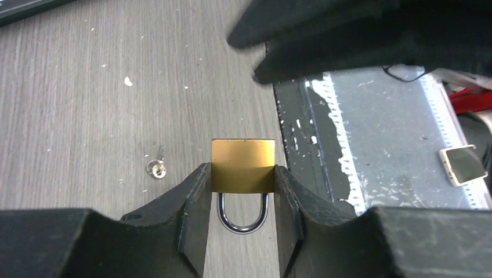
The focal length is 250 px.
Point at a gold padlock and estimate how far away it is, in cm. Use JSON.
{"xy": [243, 156], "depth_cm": 14.2}
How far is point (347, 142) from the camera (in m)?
0.401
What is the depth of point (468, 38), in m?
0.105
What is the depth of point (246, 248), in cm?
26.6
